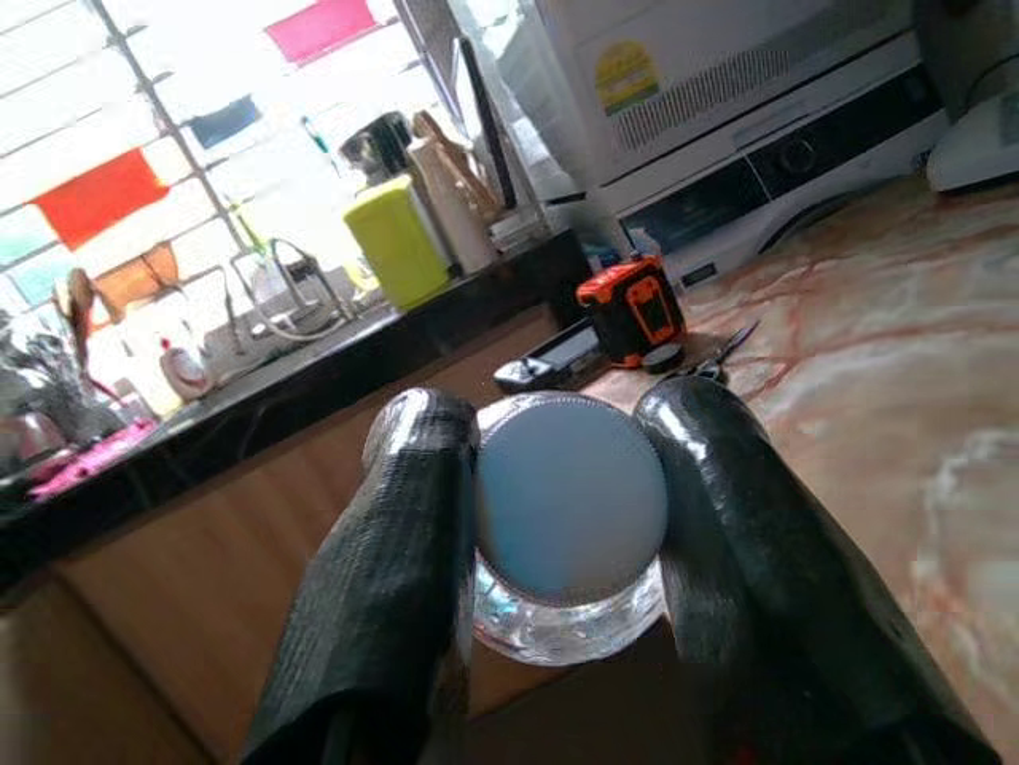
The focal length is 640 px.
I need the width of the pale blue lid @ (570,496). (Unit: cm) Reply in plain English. To fit around the pale blue lid @ (570,496), the fingers should spread 2.6 cm.
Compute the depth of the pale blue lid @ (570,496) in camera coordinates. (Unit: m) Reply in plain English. Looking through the camera, the pale blue lid @ (570,496) is about 0.087 m away.
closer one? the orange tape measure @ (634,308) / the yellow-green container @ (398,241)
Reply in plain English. In the comparison between the orange tape measure @ (634,308) and the yellow-green container @ (398,241), the closer to the camera is the orange tape measure.
